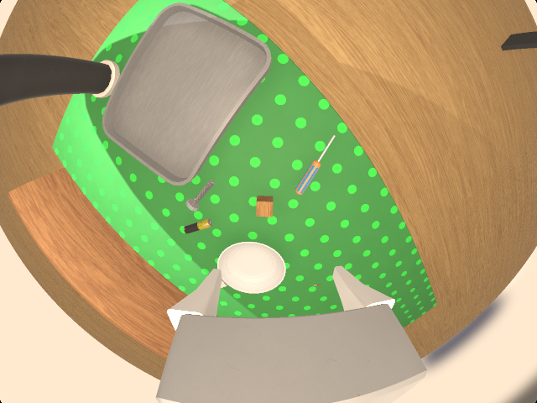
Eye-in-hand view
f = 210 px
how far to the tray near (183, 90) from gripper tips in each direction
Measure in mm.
162 mm left / 204 mm up / 258 mm forward

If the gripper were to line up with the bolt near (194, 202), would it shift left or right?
left

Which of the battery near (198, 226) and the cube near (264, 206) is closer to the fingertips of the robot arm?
the cube

